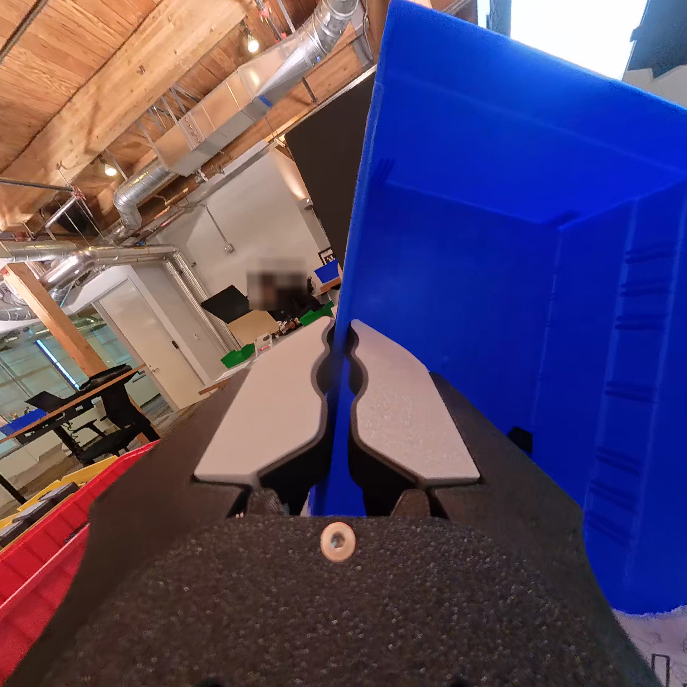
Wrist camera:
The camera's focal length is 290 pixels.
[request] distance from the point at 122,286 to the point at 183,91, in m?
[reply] 3.104
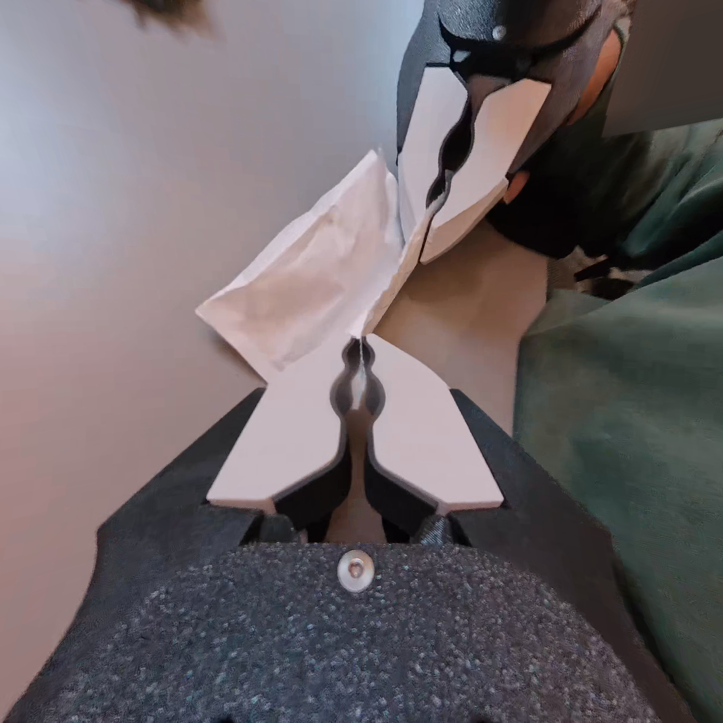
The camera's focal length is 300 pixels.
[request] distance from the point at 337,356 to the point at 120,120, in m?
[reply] 0.139
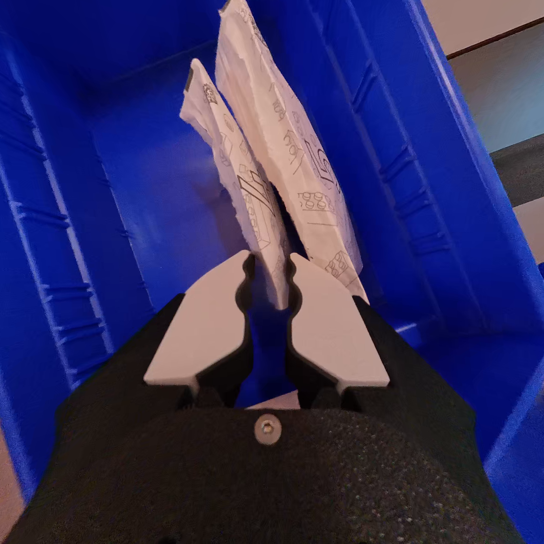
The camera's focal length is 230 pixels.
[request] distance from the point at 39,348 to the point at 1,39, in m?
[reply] 0.200
